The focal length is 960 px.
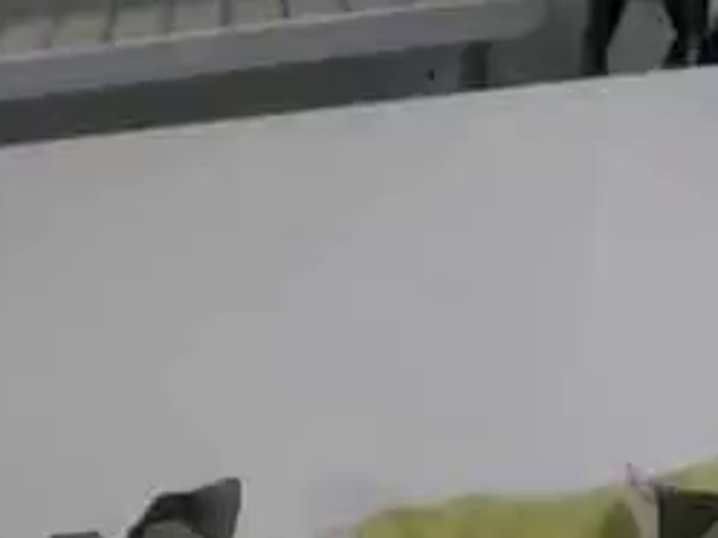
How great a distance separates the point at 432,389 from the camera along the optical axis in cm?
28.1

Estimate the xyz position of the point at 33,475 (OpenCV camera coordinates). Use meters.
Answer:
(-0.089, 0.057, 0.263)

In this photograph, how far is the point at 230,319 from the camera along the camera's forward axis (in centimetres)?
32.7

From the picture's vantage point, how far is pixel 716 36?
3.450 feet

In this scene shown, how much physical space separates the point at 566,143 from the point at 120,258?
207 mm

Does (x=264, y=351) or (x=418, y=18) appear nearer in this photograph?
(x=264, y=351)

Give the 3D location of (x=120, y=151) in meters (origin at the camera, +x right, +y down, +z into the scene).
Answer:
(-0.119, -0.058, 0.479)

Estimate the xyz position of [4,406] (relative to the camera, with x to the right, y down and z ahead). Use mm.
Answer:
(-108, 42, 292)

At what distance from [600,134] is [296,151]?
0.470 ft

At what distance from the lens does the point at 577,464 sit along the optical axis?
0.809ft

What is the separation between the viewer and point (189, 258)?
14.52 inches

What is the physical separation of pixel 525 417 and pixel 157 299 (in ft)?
0.48

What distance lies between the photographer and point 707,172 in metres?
0.40

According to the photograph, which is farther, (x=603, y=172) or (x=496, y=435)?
(x=603, y=172)

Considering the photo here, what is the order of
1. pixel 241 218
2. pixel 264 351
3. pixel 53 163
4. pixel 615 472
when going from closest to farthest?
1. pixel 615 472
2. pixel 264 351
3. pixel 241 218
4. pixel 53 163

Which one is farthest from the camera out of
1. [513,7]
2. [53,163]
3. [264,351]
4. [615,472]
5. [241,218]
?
[513,7]

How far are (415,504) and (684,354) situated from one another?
10.1 cm

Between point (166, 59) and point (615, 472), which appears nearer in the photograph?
point (615, 472)

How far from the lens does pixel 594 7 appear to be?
2.691 ft

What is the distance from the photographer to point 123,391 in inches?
11.57

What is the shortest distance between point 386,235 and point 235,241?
5.9cm

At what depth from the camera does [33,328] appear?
33.2 centimetres

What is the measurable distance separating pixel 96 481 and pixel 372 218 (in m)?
0.17
